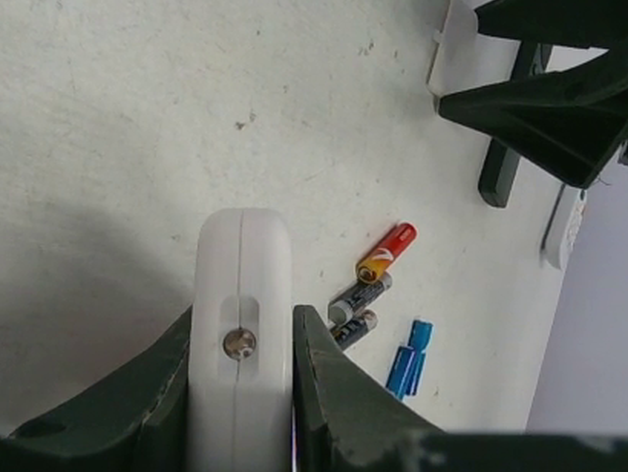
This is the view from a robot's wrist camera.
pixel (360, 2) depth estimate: 22.9 cm
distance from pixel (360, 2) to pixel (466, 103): 9.1 cm
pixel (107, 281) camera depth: 15.2 cm
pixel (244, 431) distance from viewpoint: 7.2 cm
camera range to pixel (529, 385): 74.4 cm
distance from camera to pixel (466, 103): 29.7 cm
